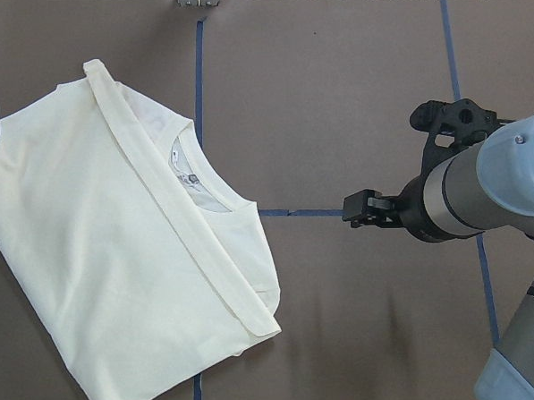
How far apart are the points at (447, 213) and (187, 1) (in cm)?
64.9
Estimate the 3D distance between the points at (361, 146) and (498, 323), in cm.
32.1
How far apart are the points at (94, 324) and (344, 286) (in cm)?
34.2
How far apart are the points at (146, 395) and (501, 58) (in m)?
0.766
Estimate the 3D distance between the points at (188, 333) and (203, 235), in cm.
14.1
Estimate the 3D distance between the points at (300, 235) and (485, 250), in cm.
26.3
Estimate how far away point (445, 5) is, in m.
1.036
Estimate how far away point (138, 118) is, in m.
0.939
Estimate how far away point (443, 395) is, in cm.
80.9
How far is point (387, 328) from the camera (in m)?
0.841
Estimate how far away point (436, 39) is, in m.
1.018
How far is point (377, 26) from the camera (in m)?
1.024
